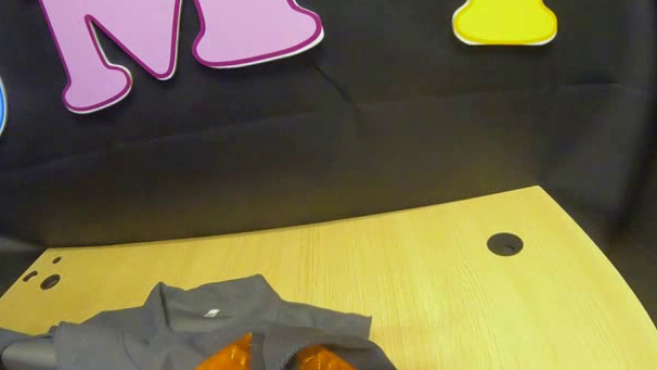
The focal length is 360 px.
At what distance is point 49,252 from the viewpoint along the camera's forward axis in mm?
642

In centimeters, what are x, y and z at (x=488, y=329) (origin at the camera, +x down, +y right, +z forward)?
(17.5, 18.4, 32.5)

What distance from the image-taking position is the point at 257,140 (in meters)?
0.458

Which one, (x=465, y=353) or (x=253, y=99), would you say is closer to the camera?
(x=465, y=353)

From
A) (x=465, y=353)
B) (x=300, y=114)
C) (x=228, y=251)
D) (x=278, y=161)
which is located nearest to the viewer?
(x=465, y=353)

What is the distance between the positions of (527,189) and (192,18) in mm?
597

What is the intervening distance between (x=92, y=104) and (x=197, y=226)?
0.989 feet

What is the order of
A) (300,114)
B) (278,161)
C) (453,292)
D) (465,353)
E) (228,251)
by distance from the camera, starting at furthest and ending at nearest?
(228,251) → (278,161) → (300,114) → (453,292) → (465,353)

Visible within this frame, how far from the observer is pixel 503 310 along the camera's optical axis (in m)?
0.343

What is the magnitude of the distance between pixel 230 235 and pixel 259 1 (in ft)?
1.456

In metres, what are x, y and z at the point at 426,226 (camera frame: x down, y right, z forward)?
(0.071, 0.155, 0.527)

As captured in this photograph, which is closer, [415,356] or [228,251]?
[415,356]

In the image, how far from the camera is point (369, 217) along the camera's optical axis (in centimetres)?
58.2

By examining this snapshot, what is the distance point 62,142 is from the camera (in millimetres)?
414

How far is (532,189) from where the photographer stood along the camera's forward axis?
549 millimetres

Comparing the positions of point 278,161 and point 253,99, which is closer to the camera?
point 253,99

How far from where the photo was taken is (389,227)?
54.4cm

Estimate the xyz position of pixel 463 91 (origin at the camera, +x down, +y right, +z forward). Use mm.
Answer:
(-140, 187, 432)

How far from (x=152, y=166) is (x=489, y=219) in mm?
526

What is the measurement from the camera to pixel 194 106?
0.411 m

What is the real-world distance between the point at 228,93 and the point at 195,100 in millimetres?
44

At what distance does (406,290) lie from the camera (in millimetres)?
415

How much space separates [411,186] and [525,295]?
26.2 centimetres
